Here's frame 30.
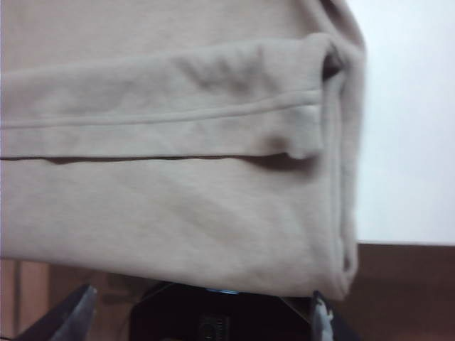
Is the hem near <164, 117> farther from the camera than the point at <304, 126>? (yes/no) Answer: yes
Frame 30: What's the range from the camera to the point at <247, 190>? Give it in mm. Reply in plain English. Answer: The point at <247, 190> sits about 166 millimetres away.
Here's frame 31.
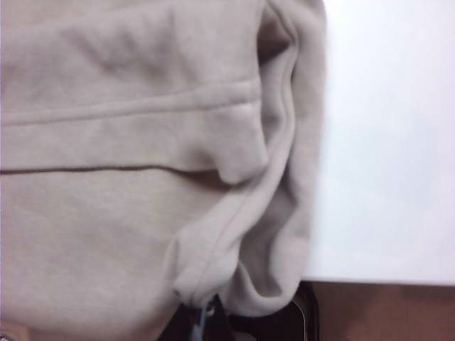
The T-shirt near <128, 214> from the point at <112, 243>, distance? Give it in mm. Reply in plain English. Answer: roughly 14 millimetres
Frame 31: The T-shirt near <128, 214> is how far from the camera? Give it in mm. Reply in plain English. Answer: 128 millimetres from the camera.
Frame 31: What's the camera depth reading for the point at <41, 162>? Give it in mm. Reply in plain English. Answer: The camera is 140 millimetres from the point at <41, 162>.
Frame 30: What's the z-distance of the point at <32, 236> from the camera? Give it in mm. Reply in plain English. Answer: 207 millimetres or so.
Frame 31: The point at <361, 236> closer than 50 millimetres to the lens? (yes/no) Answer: no
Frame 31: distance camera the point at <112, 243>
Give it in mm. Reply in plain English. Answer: Close to 130 millimetres.
